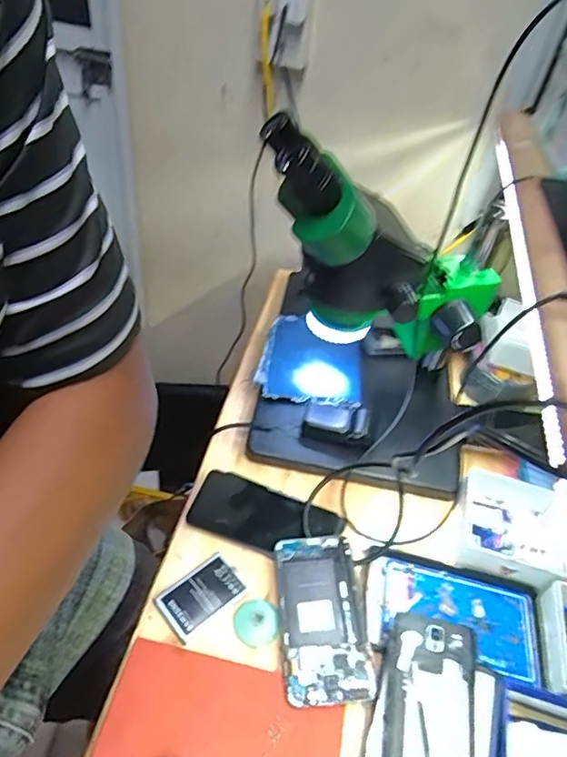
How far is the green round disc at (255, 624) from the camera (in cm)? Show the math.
Edges: (255, 599), (255, 649)
True size across the view ≈ 4.7 cm
Size in pixels = 649 − 599 = 50 px
Focal length ≈ 540 px
Depth = focal length × true size / size in pixels = 540 × 4.7 / 50 = 50.8 cm
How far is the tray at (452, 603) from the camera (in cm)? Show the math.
Edges: (365, 595), (538, 639)
True size across the view ≈ 17.6 cm
Size in pixels = √((538 − 365)² + (639 − 595)²) = 179 px
Depth = focal length × true size / size in pixels = 540 × 17.6 / 179 = 53.1 cm
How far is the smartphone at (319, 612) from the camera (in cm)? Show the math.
Edges: (315, 537), (331, 706)
True size across the view ≈ 16.1 cm
Size in pixels = √((331 − 315)² + (706 − 537)²) = 170 px
Depth = focal length × true size / size in pixels = 540 × 16.1 / 170 = 51.1 cm
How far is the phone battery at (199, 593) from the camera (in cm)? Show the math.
Edges: (166, 623), (234, 570)
True size across the view ≈ 8.4 cm
Size in pixels = √((234 − 166)² + (623 − 570)²) = 86 px
Depth = focal length × true size / size in pixels = 540 × 8.4 / 86 = 52.7 cm
